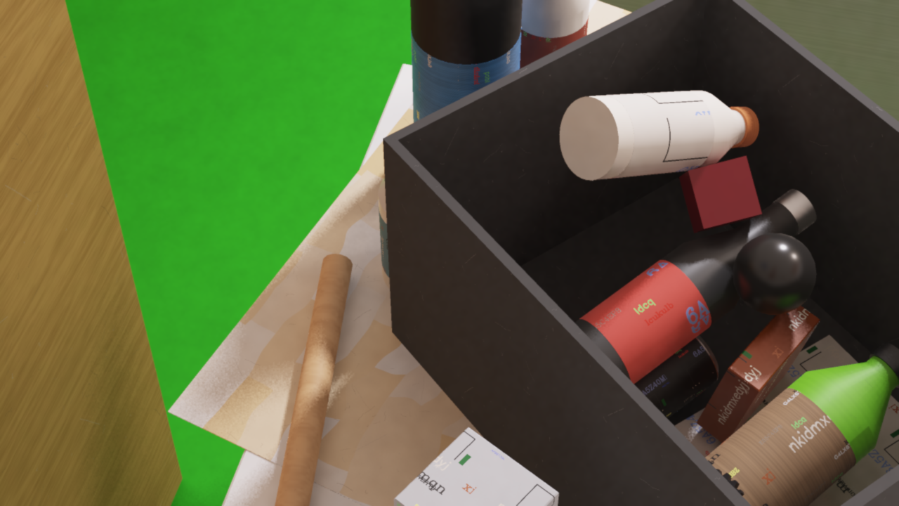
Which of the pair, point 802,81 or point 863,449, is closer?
point 863,449

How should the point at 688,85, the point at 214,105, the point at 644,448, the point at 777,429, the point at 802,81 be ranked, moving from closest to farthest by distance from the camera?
the point at 644,448 → the point at 777,429 → the point at 802,81 → the point at 688,85 → the point at 214,105

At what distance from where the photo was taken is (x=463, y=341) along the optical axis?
112.5 cm

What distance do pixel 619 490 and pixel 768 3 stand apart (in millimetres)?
815

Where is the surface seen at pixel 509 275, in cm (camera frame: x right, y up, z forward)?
(3.9, -1.4, 100.5)

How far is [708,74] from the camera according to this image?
124.0cm

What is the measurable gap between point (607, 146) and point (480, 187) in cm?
14.8

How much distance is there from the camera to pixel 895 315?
46.48 inches

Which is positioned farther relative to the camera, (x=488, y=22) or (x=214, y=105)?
(x=214, y=105)

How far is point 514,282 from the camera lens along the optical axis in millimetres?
1004

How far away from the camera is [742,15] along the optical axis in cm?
116.9

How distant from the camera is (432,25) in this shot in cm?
120.0

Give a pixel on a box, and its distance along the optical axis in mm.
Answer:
(756, 372), 1086 mm

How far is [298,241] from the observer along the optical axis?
8.069 feet

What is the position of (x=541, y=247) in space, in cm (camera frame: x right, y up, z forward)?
(7.6, 0.5, 128.6)

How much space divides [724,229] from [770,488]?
329 mm

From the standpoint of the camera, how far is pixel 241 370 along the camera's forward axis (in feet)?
4.010

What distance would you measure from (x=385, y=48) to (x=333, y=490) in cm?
167.9
